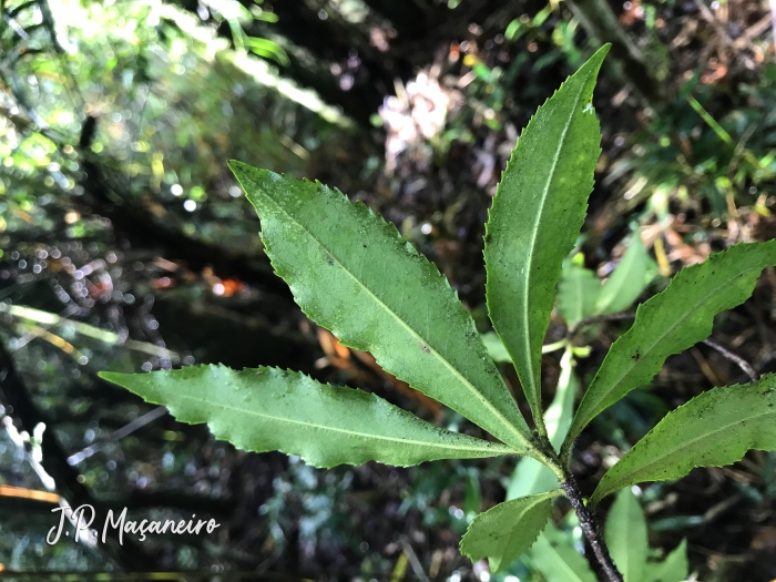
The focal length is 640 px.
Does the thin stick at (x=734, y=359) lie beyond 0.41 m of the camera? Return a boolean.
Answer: false
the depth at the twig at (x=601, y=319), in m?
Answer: 0.216
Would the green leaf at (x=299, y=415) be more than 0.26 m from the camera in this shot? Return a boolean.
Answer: false
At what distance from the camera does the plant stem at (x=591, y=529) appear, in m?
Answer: 0.143
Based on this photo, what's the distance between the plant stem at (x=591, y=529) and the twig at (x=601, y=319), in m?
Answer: 0.089
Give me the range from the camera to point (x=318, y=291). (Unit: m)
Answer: 0.143
